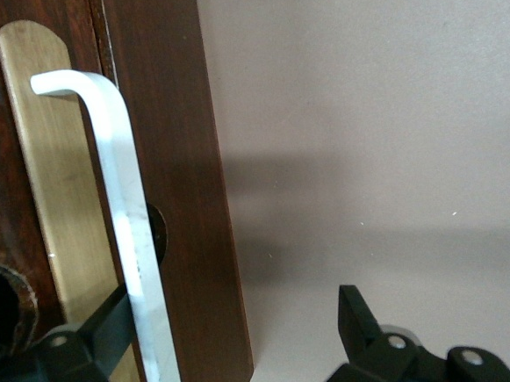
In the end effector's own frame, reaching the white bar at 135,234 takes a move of 3.7 centimetres to the left, 4.3 centimetres up and 3.2 centimetres back.
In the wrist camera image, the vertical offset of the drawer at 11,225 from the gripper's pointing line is 4.9 centimetres up.
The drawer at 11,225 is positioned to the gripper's left.
